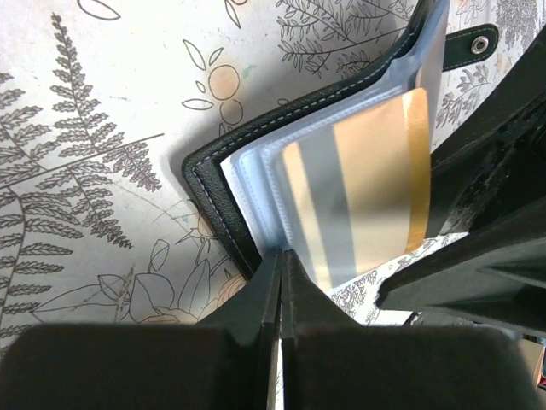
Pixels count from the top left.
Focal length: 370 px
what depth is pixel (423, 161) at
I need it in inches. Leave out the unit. 5.3
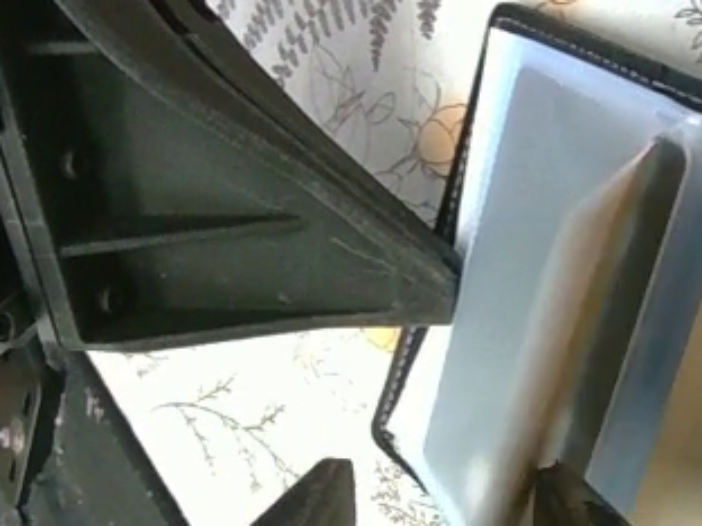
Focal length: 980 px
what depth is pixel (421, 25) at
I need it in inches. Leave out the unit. 8.9
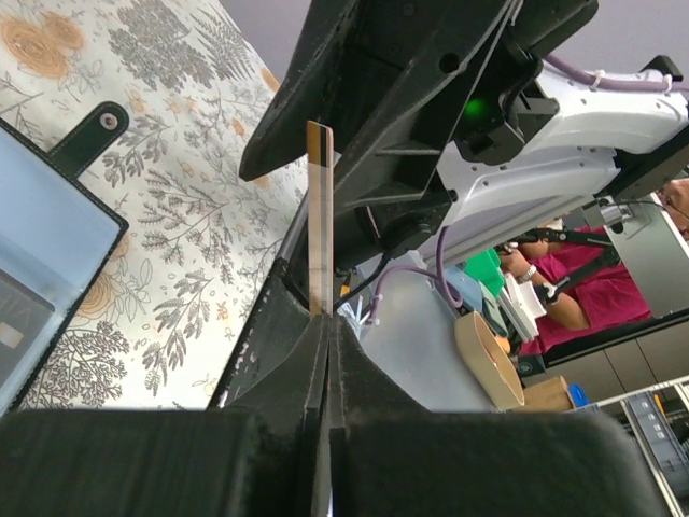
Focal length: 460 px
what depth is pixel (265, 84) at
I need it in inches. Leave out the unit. 24.3
